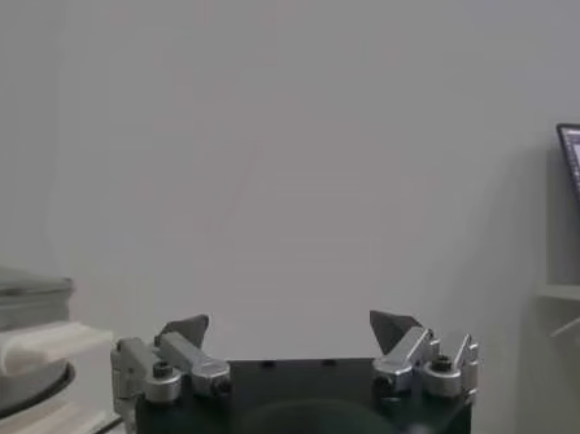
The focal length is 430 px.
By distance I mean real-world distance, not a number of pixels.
The estimated distance from point (380, 276) to point (47, 9) is 0.655 m.
The distance from point (360, 88) to point (47, 34) is 0.491 m.
The segment joining point (56, 384) and point (240, 224) has a length of 0.358 m.
